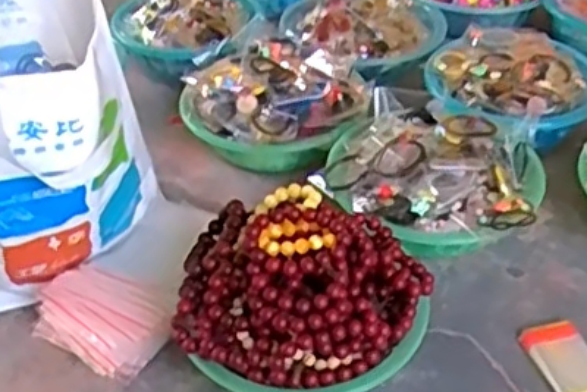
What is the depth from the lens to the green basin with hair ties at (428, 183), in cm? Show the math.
Edges: (362, 119), (526, 226)
Real size across the line of sight ≈ 22.4 cm
Size in pixels = √((526 − 362)² + (226 − 119)²) = 196 px
Focal length ≈ 820 px
Depth = focal length × real size ÷ size in pixels = 820 × 22.4 ÷ 196 = 93.7 cm
